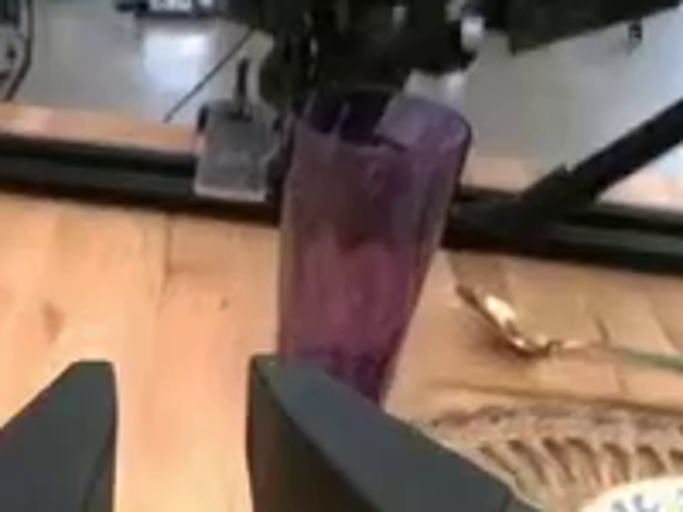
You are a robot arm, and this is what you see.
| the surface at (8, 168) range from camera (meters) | 0.781 |
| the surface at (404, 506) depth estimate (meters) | 0.076 |
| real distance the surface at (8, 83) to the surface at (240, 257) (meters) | 2.453 |
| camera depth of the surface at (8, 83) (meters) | 2.992 |
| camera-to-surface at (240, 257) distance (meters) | 0.745 |
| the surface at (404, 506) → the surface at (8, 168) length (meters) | 0.751 |
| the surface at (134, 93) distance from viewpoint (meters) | 3.102 |
